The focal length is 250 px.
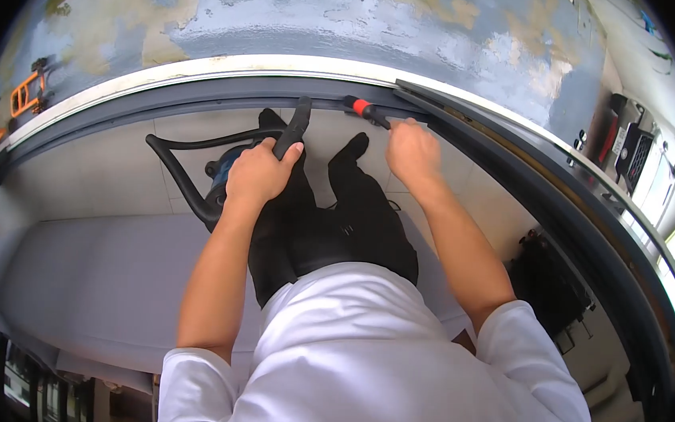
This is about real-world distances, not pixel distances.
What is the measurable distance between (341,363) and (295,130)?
1.153 ft

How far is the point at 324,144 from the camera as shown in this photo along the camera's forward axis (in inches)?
46.59

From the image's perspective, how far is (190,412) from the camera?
14.6 centimetres

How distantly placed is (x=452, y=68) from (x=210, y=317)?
5.068 feet

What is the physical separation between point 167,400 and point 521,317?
428 mm

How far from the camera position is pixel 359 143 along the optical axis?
1130mm

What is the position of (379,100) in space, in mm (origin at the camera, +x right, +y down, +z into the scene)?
(97, -261, 532)

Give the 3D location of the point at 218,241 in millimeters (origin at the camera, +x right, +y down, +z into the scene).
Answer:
(-152, 37, 287)

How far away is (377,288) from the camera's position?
30.4 cm

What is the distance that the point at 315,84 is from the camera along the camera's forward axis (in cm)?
51.4

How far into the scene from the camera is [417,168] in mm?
336

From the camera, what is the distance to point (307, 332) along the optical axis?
25.5 cm

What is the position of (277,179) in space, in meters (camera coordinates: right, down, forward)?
(-0.088, -0.046, 0.351)

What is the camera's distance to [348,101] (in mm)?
494

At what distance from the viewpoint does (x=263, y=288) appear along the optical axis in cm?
44.9

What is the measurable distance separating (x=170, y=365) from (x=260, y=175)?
28.8 centimetres

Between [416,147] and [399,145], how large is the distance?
2.5cm
